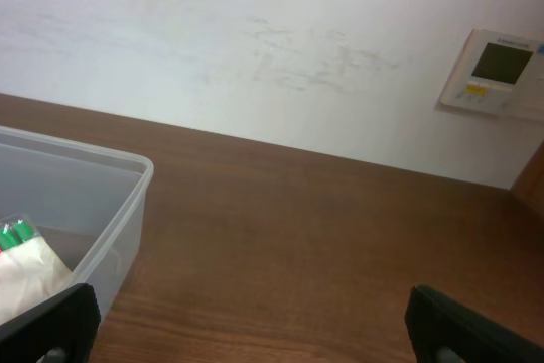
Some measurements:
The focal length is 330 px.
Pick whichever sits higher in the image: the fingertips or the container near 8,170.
the container near 8,170
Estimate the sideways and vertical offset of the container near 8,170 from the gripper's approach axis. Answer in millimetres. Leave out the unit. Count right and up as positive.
[-230, -47]
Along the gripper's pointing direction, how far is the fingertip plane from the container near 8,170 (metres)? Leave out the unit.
0.208
